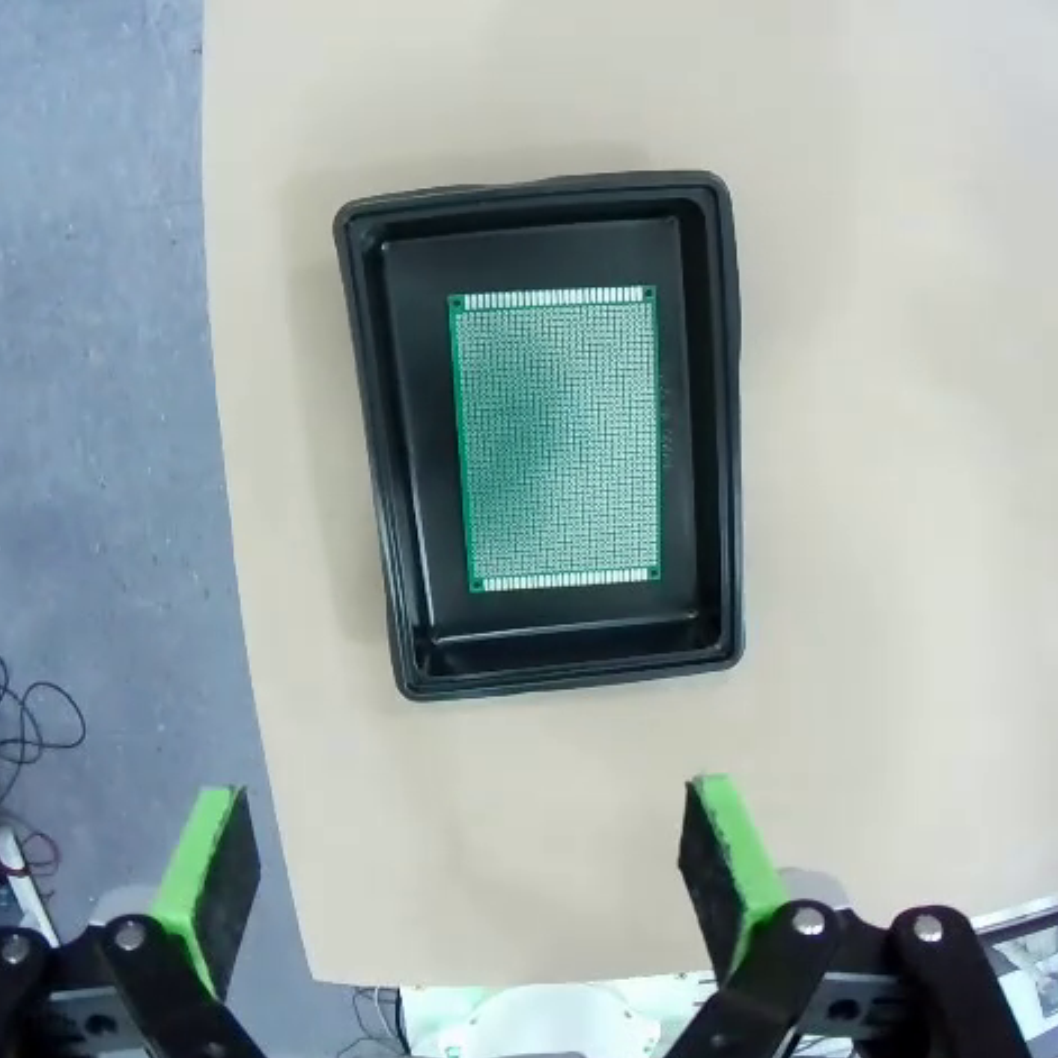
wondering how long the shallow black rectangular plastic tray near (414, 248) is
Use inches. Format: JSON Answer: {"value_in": 7.4}
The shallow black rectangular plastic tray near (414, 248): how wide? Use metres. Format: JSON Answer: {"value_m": 0.134}
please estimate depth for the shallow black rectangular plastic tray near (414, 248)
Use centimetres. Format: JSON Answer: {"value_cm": 29.1}
